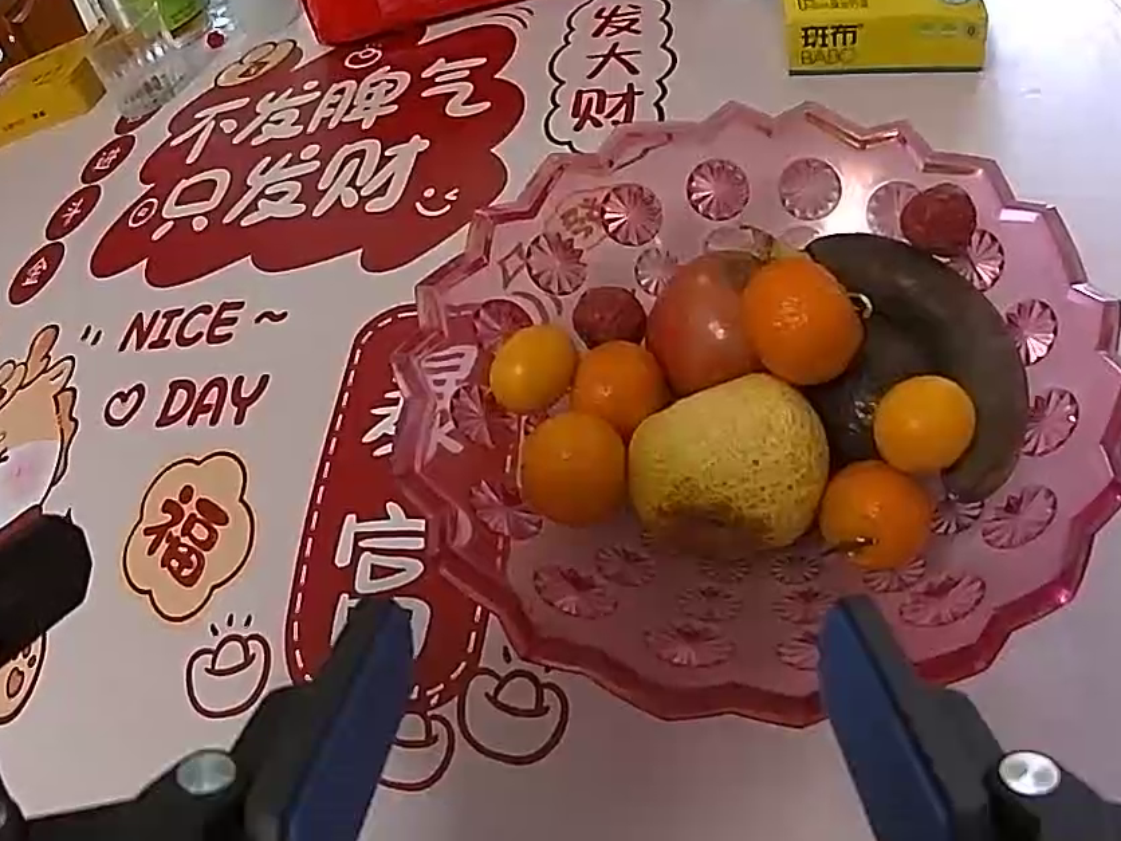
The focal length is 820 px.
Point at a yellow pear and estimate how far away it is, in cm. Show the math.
Location: (727, 463)
Edge pixels: (628, 479), (827, 452)
Size in pixels = sqrt((827 - 628)**2 + (479 - 452)**2) = 201 px
Actual size ~ 6.7 cm
Depth = focal length * actual size / size in pixels = 820 * 6.7 / 201 = 27.3 cm
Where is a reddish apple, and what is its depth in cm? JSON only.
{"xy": [700, 319], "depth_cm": 31.1}
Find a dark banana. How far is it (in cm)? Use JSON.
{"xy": [948, 333], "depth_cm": 29.1}
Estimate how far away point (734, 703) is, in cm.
21.6
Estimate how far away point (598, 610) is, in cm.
25.6
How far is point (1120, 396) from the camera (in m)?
0.250
